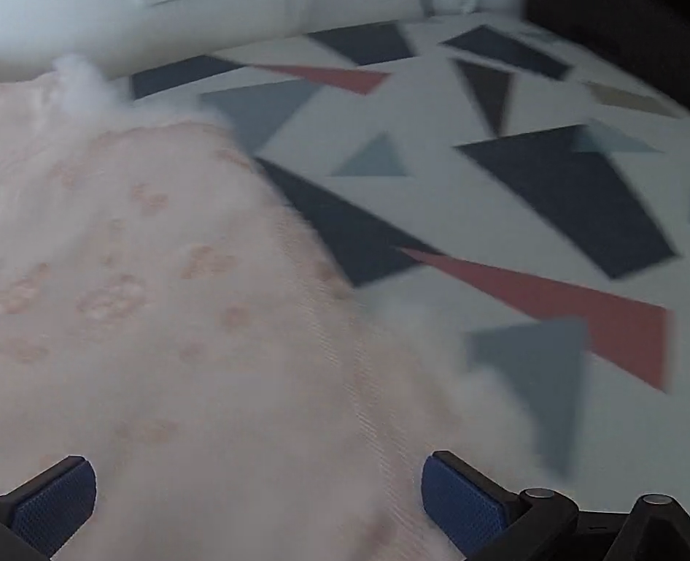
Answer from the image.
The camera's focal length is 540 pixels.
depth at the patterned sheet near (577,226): 28.8 cm.
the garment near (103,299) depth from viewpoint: 24.1 cm.
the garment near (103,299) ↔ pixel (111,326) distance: 1.9 cm.
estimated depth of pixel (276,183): 32.4 cm.
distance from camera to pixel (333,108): 39.8 cm.
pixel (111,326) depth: 22.9 cm.
